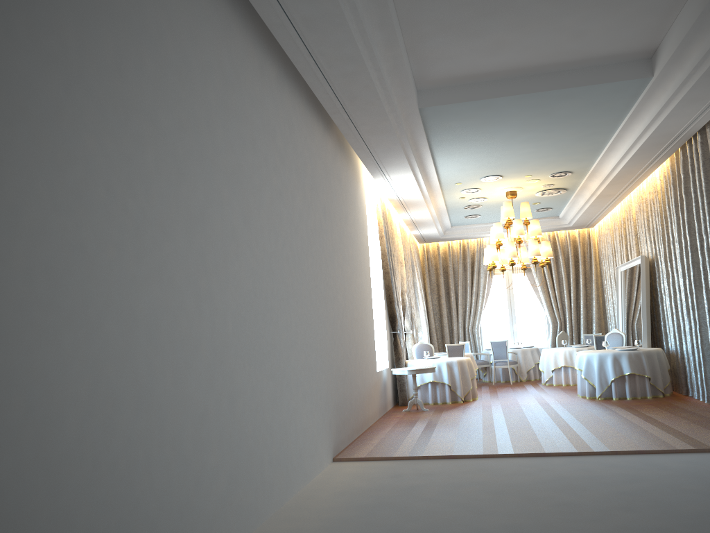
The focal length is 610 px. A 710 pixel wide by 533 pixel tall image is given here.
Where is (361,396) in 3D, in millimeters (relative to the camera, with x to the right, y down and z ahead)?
(97, 1910, 9034)

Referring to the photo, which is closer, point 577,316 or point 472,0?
point 472,0

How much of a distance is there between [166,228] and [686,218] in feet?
29.8

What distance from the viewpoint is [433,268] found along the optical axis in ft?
60.6

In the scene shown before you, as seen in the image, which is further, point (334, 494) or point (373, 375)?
point (373, 375)

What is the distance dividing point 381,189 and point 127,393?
8.67 m

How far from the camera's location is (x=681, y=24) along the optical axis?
651 centimetres

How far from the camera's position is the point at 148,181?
352cm

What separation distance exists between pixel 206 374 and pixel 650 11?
582cm

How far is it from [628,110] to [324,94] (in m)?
4.63

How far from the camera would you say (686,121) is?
8.57 metres

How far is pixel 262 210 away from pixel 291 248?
847 millimetres

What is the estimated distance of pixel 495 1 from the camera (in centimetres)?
606

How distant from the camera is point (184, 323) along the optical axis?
3.82 m

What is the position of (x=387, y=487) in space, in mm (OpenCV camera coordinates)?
(306, 2049, 5705)

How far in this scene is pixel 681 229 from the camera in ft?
33.8

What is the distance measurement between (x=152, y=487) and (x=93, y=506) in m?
0.52

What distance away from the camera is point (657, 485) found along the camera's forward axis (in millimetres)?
5185

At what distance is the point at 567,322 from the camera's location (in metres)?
17.2

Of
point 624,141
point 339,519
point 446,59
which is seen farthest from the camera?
point 624,141

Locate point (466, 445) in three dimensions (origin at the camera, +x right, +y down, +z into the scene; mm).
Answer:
(1336, 2139, 7337)

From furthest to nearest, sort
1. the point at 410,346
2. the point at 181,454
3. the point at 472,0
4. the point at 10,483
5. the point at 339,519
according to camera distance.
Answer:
the point at 410,346 → the point at 472,0 → the point at 339,519 → the point at 181,454 → the point at 10,483

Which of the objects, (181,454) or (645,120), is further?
(645,120)
